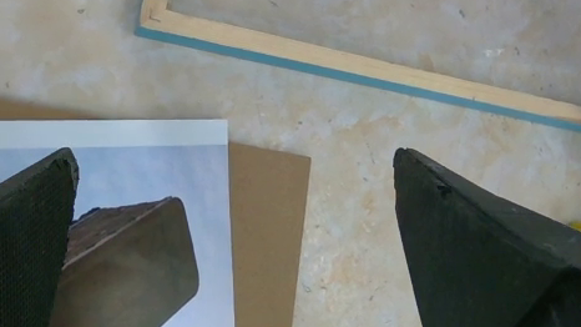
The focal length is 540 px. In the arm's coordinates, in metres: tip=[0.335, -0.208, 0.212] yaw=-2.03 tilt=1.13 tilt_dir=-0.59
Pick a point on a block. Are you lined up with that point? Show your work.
Block: at (116, 280)
Where the gripper would land if lowered straight down: (152, 198)
Error right in the image ≈ -0.018 m
Error up in the image ≈ -0.047 m
Image right, in the arm's axes = (cos(yaw), sin(yaw)) = (cos(-2.03), sin(-2.03)) = (-0.443, -0.896)
Image up, in the arm's axes = (-sin(yaw), cos(yaw)) = (0.896, -0.443)
Move = error right · image right + error up · image up = -0.018 · (-0.443, -0.896) + (-0.047) · (0.896, -0.443) = (-0.034, 0.037) m
Goal = tip + move = (0.335, -0.208) + (-0.034, 0.037) = (0.301, -0.171) m
Distance to move = √((-0.034)² + 0.037²) = 0.050 m
Lined up (within 0.02 m)? 0.050 ≥ 0.02, so no
